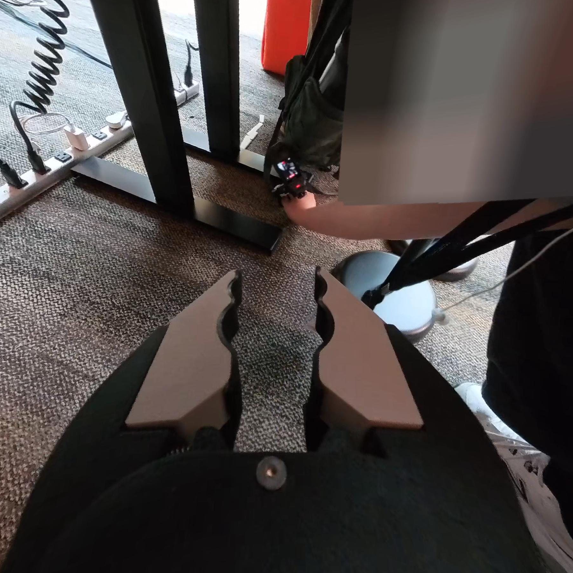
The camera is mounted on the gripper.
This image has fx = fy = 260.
Input: Which is nearer to us in this shot, the bare forearm seen at <371, 219> or point <321, 324>?
Output: Between point <321, 324> and the bare forearm seen at <371, 219>, the nearer to the camera turns out to be point <321, 324>.
Input: How far off is point <187, 192> from whoever took this picture?
Output: Point <187, 192> is at a depth of 61.5 centimetres.
Input: distance from camera to the dark backpack seen at <308, 120>?
Output: From the viewpoint of this photo, the dark backpack seen at <308, 120> is 51.0 centimetres away.
Input: Give the depth of the orange bin seen at <285, 31> relative to the camera.
Output: Measured from the camera, the orange bin seen at <285, 31> is 109.6 centimetres away.
Input: What's the depth to the power strip seen at <56, 160>?
Output: The estimated depth of the power strip seen at <56, 160> from the camera is 65.0 centimetres.
Input: Point <362, 289> vs point <165, 339>: is the first one farther from the camera?
Output: yes
Input: Of the two, point <494, 318> and point <303, 207>, which is closest to the camera?
Output: Of point <303, 207> and point <494, 318>, the one nearer the lens is point <494, 318>.
